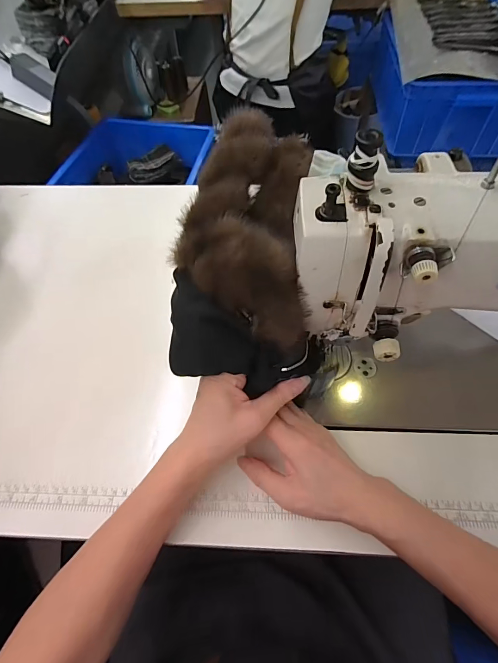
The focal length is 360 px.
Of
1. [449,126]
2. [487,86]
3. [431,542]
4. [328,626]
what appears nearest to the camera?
[431,542]

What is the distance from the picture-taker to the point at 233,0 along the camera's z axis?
993mm

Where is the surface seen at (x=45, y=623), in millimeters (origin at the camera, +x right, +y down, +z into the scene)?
(-148, 212, 262)

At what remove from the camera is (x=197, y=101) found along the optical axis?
1525 millimetres

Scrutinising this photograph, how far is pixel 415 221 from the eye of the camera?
23.8 cm

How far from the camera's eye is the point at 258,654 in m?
0.377

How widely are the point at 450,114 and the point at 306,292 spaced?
100.4 centimetres

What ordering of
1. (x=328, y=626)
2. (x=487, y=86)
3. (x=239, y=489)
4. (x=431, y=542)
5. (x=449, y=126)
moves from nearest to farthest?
(x=431, y=542), (x=239, y=489), (x=328, y=626), (x=487, y=86), (x=449, y=126)

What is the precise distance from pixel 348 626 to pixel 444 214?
1.411ft

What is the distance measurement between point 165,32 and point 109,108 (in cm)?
88.4

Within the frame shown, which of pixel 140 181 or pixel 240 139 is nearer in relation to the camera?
pixel 240 139

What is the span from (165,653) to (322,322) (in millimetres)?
383

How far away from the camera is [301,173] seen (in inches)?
12.14

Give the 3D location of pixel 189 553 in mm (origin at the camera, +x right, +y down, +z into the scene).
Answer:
(-72, 270, 439)

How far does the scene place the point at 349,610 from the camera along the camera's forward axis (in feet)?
1.327

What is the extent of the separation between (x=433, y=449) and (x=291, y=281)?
25.3 centimetres

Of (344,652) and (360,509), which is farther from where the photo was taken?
(344,652)

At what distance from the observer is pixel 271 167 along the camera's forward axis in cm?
31.0

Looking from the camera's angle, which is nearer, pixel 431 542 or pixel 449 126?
pixel 431 542

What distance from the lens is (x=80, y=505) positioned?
0.356 metres

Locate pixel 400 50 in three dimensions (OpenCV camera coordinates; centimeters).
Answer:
(40.2, -74.9, 96.7)

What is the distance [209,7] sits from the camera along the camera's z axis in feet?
4.066

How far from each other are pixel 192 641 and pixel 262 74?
4.180 feet
